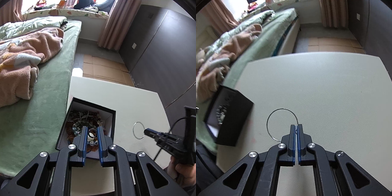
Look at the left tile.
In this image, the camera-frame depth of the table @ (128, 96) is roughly 342 mm.
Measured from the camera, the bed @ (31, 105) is 206 mm away.
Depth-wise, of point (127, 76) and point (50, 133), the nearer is point (50, 133).
